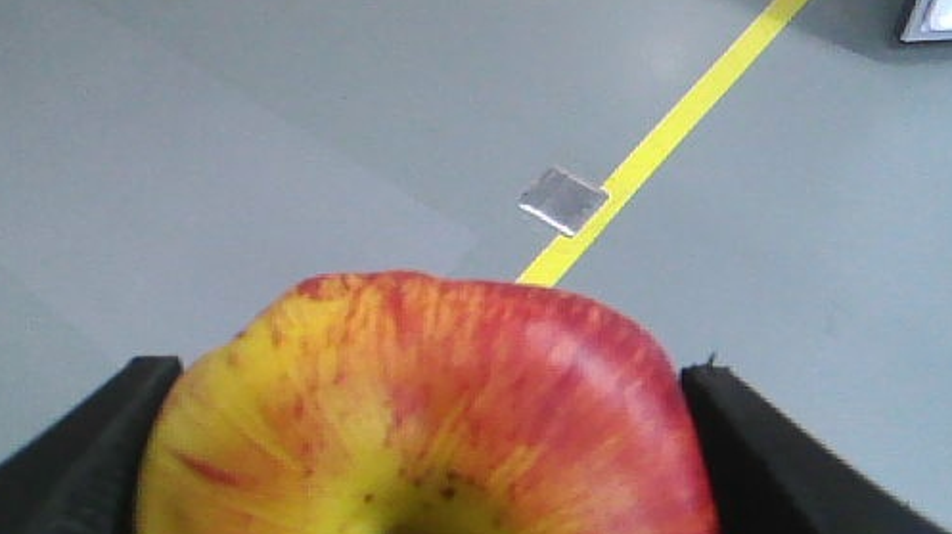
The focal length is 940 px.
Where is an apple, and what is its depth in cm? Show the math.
Location: (431, 481)
Endpoints: (140, 477), (705, 477)
Size in the image = 705 - 140 = 565 px
Real size: about 5.9 cm
Depth = focal length * real size / size in the image = 940 * 5.9 / 565 = 9.8 cm
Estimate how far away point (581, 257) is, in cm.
152.7
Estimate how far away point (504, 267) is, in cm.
152.3
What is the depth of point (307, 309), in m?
0.10
